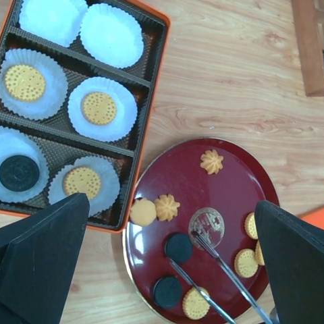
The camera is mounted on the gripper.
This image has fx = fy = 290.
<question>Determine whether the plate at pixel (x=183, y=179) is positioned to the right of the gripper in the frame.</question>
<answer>yes</answer>
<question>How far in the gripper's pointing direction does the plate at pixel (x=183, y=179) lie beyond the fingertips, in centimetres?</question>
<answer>Approximately 20.5 centimetres.</answer>
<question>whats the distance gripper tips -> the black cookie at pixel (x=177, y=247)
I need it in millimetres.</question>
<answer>322 millimetres, roughly.</answer>
